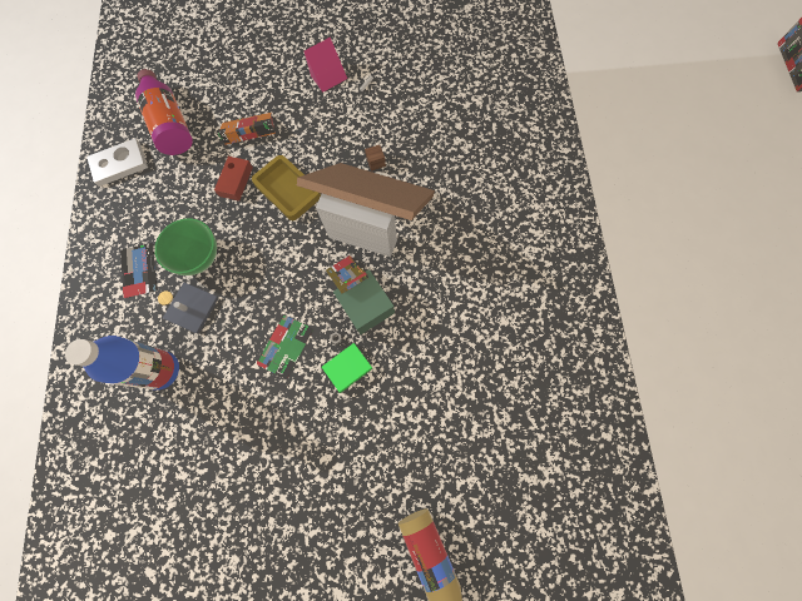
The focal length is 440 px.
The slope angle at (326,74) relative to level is 54°.
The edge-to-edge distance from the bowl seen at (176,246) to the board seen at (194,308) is 14 mm.
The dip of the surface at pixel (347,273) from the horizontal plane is 42°.
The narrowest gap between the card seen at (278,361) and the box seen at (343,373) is 42 mm.
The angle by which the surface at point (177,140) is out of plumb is 0°.
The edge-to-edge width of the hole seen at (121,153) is 28 mm.
